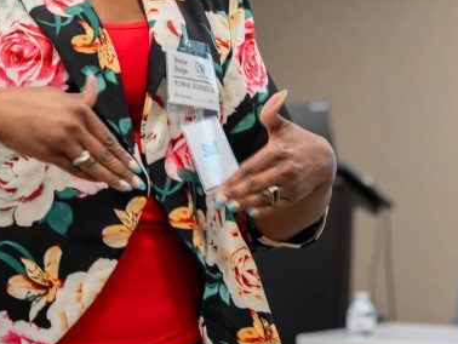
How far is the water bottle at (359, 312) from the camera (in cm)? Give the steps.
Endpoints: (361, 290), (361, 334)
Physical span: about 12.7 cm
Apparent span = 334 - 290 = 44 px
Focal length: about 1420 px
Distance from the camera = focal length * physical span / apparent span = 1420 * 12.7 / 44 = 409.9 cm
